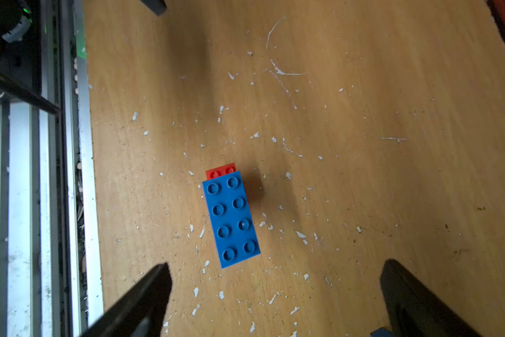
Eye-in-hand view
Tell me how wide the blue brick at (235, 235) is. Answer in meters.
I'd say 0.031 meters.

In this picture, how far from the camera is the blue brick at (235, 235) in meters?
About 0.181 meters from the camera.

